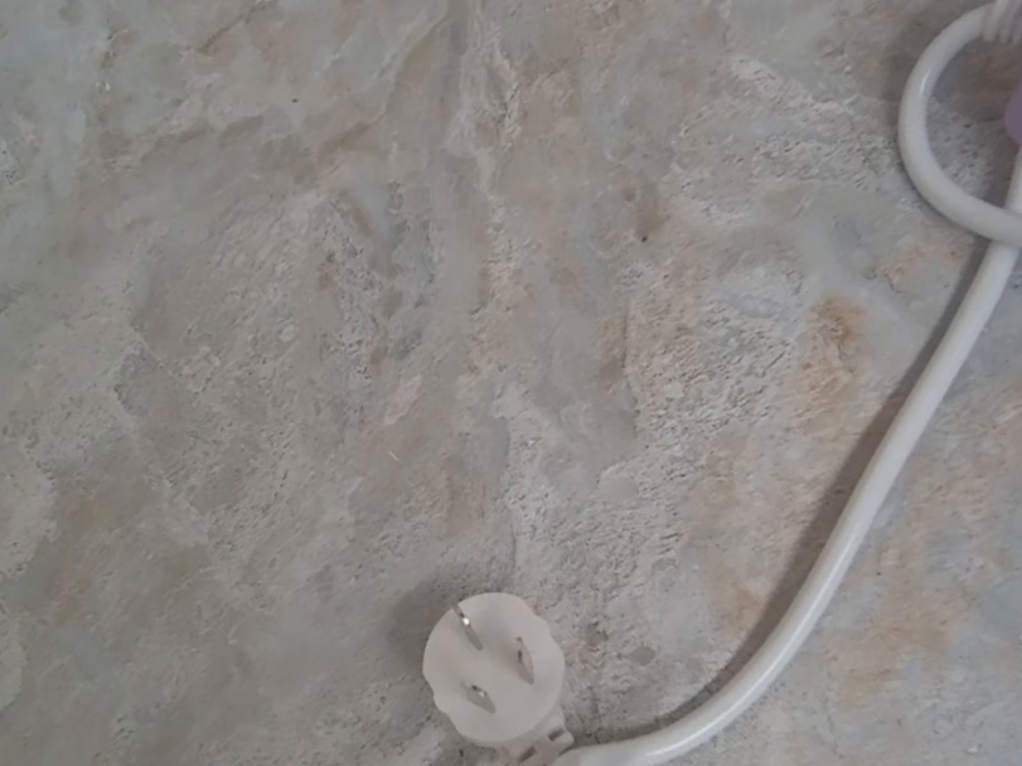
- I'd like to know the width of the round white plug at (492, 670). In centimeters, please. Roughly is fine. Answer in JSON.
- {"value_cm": 4}
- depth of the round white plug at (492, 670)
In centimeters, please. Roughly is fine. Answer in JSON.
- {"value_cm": 23}
